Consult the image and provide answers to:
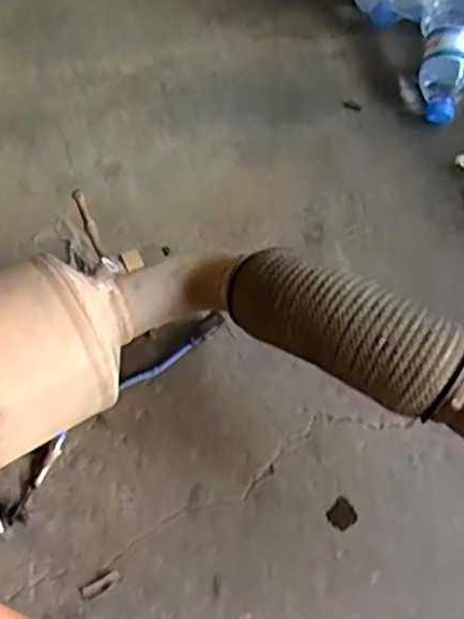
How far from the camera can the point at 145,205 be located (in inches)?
30.48

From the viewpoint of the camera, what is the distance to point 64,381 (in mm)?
549

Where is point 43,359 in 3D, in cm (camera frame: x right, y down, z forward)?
(-14.4, 3.8, 53.6)

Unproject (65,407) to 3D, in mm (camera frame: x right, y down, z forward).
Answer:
(-133, 77, 565)

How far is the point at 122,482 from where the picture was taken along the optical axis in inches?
25.16

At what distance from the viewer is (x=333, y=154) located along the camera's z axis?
822 mm

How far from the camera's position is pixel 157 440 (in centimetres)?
65.8

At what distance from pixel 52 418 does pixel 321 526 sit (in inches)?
9.68

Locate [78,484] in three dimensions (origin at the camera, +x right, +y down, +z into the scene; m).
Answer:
(-0.136, 0.153, 0.633)

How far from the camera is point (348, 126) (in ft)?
2.775

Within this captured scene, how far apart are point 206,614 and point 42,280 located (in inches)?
11.61

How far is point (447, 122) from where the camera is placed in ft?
2.742

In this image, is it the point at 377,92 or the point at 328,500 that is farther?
the point at 377,92

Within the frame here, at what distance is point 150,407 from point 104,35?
584 millimetres

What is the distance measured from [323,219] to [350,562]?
347mm

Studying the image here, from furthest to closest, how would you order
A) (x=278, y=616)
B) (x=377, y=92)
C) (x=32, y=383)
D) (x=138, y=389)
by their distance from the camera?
1. (x=377, y=92)
2. (x=138, y=389)
3. (x=278, y=616)
4. (x=32, y=383)

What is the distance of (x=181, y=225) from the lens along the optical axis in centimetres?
76.5

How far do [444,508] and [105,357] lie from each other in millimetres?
315

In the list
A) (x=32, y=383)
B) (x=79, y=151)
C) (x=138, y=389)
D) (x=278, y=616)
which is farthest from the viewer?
(x=79, y=151)

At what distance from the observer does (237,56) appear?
0.878m

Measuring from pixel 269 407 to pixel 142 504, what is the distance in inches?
5.64

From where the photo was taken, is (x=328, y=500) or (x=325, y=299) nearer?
(x=325, y=299)
